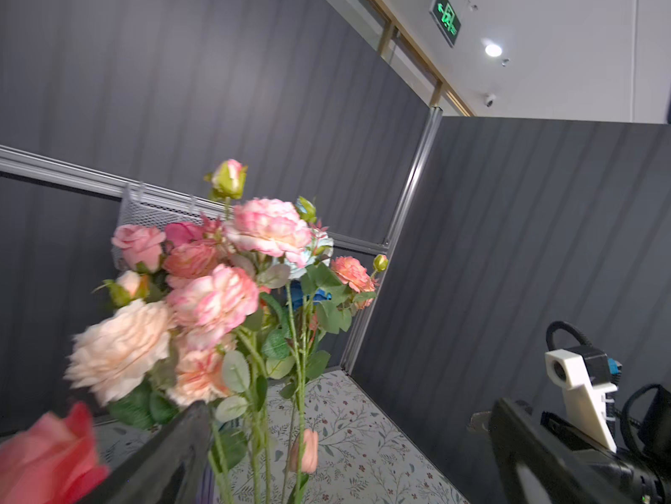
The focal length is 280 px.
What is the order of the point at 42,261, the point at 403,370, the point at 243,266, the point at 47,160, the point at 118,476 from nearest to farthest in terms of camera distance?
the point at 118,476
the point at 243,266
the point at 47,160
the point at 42,261
the point at 403,370

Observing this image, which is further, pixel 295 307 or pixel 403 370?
pixel 403 370

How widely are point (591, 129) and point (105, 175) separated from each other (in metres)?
1.030

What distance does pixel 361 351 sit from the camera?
1100mm

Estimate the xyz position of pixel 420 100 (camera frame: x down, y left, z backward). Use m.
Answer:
(-0.465, -0.282, -0.925)

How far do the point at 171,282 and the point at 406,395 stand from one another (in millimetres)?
825

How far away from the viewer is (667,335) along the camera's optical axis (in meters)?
0.528

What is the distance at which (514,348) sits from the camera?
0.723 meters

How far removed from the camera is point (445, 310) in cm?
87.4

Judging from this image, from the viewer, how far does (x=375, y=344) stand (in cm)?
105.3

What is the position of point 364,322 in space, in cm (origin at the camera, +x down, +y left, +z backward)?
(25.4, -11.3, -109.4)

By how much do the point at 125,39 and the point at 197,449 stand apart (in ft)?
2.001

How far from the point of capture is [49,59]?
17.19 inches

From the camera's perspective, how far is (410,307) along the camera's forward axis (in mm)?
964

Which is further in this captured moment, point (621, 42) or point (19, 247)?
point (621, 42)

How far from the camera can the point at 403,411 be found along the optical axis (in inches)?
36.82

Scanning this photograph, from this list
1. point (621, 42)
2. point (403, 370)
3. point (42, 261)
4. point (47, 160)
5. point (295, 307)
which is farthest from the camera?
point (621, 42)

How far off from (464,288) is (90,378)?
84.4 cm

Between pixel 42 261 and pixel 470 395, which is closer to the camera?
pixel 42 261

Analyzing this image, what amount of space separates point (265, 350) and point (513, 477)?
29.8 cm

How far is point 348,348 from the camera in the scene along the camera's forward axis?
1.113 m

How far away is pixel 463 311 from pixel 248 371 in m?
0.727

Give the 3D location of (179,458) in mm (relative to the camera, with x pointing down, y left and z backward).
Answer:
(53, 43, -80)
